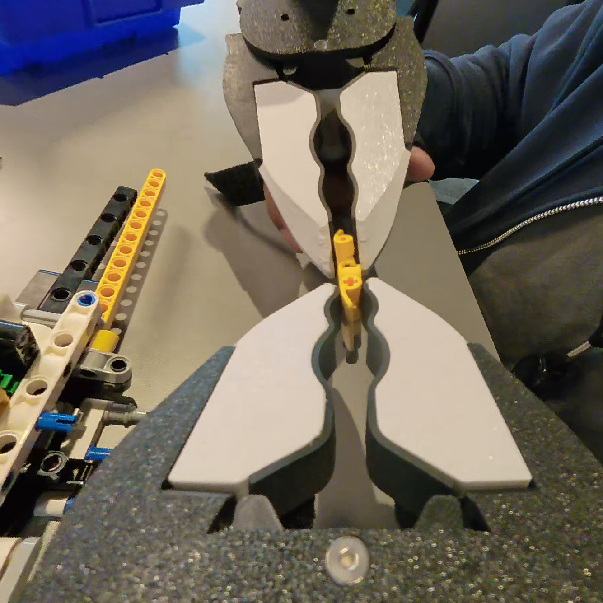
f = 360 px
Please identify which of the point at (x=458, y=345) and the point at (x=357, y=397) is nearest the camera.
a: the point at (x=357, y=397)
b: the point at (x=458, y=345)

b

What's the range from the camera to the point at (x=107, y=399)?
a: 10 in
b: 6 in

b

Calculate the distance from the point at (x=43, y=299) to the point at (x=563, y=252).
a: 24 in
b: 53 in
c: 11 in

c

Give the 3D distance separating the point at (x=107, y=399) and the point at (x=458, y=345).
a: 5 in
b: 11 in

a

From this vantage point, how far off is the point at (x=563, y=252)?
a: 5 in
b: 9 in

b

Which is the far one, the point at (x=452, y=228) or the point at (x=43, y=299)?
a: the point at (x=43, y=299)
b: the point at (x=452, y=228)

b

